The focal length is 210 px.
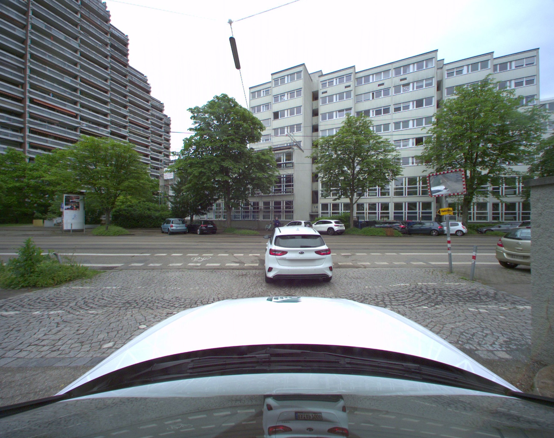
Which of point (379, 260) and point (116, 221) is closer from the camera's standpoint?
point (379, 260)

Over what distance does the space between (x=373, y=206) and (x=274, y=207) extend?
58.9ft

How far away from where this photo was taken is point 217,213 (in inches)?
1337

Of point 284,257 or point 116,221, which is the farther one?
point 116,221

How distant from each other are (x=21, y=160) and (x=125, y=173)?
2408 cm

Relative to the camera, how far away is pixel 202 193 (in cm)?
2612

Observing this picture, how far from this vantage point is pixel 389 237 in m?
19.4

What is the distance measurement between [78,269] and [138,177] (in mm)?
19955

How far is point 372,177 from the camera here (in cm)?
2365

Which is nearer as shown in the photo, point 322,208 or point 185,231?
point 185,231

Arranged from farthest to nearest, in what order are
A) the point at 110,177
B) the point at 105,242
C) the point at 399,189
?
the point at 399,189 > the point at 110,177 > the point at 105,242

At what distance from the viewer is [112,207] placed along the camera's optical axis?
2259 centimetres

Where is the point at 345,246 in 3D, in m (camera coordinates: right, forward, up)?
(3.68, 11.72, -1.63)

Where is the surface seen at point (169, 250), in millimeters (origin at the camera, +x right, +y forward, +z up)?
(-5646, 10494, -1623)

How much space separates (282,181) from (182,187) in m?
13.5

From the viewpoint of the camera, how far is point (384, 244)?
13.1 m

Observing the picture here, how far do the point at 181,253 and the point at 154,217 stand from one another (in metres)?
20.4

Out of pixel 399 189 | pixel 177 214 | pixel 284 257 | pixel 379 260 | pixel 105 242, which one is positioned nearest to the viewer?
pixel 284 257

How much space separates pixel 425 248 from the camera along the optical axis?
1155 centimetres

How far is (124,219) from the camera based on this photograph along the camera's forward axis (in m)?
26.2

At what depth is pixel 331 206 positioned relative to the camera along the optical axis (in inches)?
1344

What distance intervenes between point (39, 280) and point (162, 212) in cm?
2399

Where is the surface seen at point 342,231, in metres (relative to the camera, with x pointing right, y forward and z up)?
(6.22, 21.09, -1.40)
